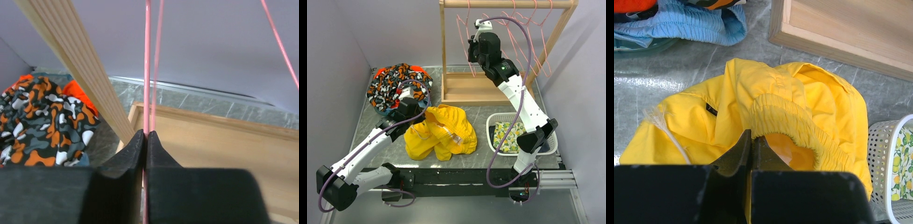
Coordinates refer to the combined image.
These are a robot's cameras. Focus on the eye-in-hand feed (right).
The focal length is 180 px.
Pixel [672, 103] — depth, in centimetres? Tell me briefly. Measured from the camera, pixel [672, 103] is 23.6 centimetres away.
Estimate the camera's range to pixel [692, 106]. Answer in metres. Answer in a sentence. Relative to the camera, pixel [692, 106] sits at a depth of 0.242 metres.
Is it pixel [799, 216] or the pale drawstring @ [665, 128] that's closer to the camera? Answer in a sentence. Depth-wise, of pixel [799, 216] and the pale drawstring @ [665, 128], the nearer is pixel [799, 216].
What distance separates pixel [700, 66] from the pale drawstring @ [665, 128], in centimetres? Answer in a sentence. In the real scene, pixel [700, 66] and the pale drawstring @ [665, 128] are separated by 11.7 centimetres, point to point.
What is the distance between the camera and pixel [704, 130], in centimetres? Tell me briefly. The range from the camera to pixel [704, 130] is 24.8 centimetres.
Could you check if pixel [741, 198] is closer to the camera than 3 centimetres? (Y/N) N
